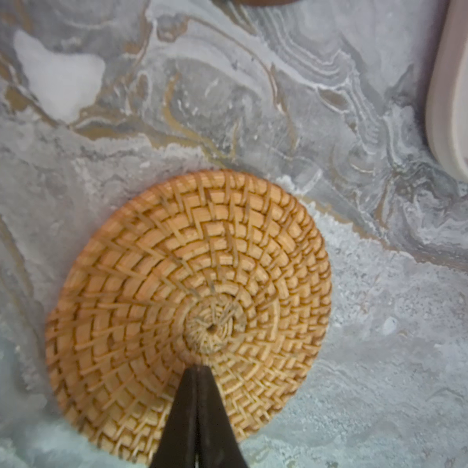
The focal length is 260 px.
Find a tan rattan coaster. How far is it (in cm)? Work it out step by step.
Position in the image: (199, 280)
Edges: (97, 444), (284, 191)
Size in pixels = √((284 − 97)² + (444 − 191)²) = 315 px
True size ≈ 10.4 cm
Depth = focal length × true size / size in pixels = 260 × 10.4 / 315 = 8.6 cm
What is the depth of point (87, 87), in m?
0.072
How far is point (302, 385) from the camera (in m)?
0.127
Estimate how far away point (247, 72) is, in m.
0.086
